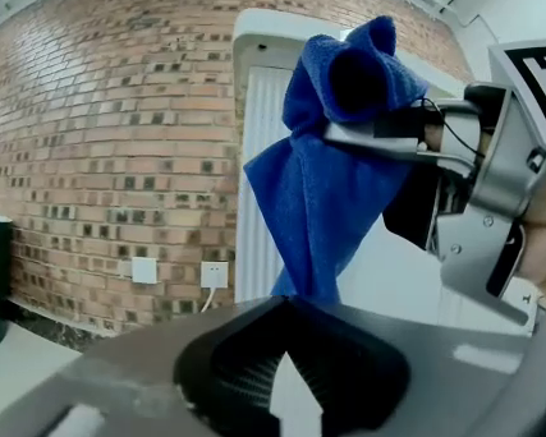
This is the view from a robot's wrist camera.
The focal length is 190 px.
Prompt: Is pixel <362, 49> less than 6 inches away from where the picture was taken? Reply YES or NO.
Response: YES

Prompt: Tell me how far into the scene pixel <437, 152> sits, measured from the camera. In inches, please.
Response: 3.2 inches

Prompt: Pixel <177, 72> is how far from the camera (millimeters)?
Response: 601 millimeters

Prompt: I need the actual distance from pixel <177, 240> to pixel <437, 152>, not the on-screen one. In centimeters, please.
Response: 67.3 centimeters

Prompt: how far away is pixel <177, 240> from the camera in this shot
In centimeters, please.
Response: 60.6 centimeters

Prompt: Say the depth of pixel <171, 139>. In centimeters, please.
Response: 60.3 centimeters

